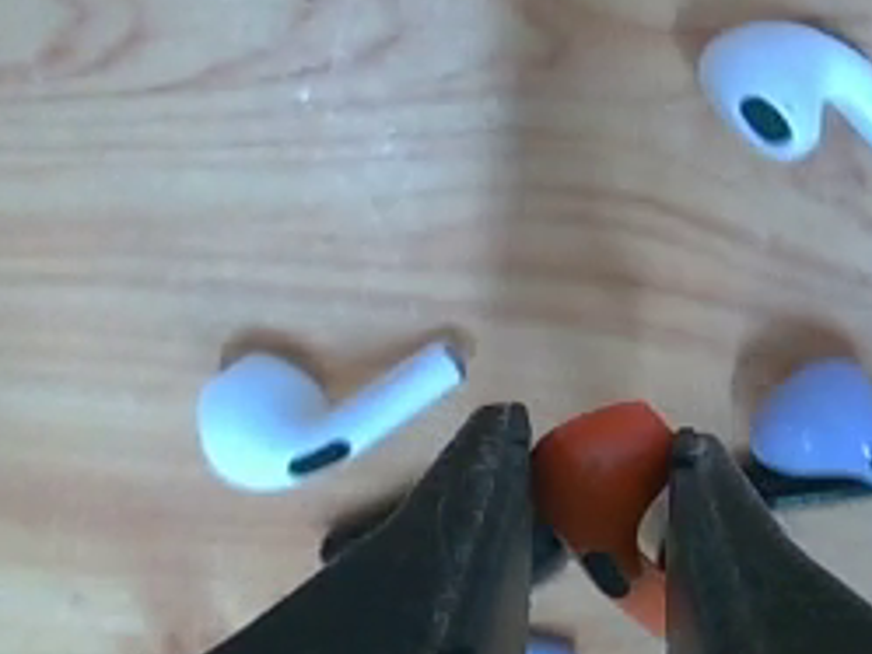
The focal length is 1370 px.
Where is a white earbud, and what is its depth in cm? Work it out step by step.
Location: (274, 431)
Opposite edges: (197, 426), (418, 414)
Span in pixels = sqrt((418 - 197)^2 + (426 - 414)^2) = 221 px
Physical span ≈ 2.7 cm
Distance from the camera = focal length * physical span / span in pixels = 1370 * 2.7 / 221 = 16.7 cm
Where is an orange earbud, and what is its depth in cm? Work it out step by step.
Location: (600, 466)
Opposite edges: (599, 587), (603, 406)
Span in pixels = sqrt((603 - 599)^2 + (587 - 406)^2) = 181 px
Physical span ≈ 1.9 cm
Distance from the camera = focal length * physical span / span in pixels = 1370 * 1.9 / 181 = 14.4 cm
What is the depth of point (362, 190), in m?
0.163
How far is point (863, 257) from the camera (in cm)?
16.5
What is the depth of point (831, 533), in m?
0.182
